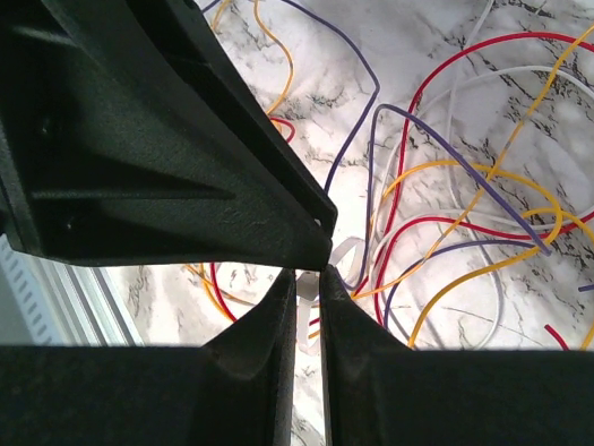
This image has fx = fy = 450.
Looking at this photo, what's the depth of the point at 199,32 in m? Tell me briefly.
0.119 m or so.

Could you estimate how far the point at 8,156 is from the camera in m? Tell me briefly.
0.101 m or so.

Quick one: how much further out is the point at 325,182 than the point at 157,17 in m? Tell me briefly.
It's 0.126 m farther away.

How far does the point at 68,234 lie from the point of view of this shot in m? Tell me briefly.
It's roughly 0.123 m from the lens.

